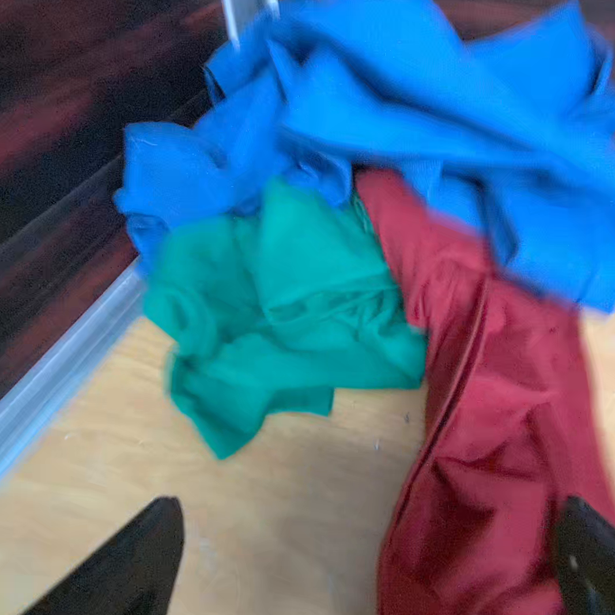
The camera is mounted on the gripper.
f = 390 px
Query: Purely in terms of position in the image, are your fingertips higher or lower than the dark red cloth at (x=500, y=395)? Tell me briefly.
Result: The fingertips are lower in the image.
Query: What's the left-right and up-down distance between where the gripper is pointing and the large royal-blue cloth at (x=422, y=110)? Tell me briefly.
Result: Approximately 4.3 cm to the right and 7.6 cm up.
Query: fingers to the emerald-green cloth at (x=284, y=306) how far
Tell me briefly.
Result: 14.2 cm.
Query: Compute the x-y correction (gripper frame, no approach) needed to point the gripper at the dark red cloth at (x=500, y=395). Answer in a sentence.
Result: In the gripper frame, pointing the fingers straight at the dark red cloth at (x=500, y=395) calls for a shift of 7.7 cm to the right and 4.3 cm down.
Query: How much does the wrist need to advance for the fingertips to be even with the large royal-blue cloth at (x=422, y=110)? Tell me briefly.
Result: 17.4 cm along the approach axis.
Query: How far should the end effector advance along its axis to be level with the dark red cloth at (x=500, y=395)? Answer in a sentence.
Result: That'd be 9.1 cm.
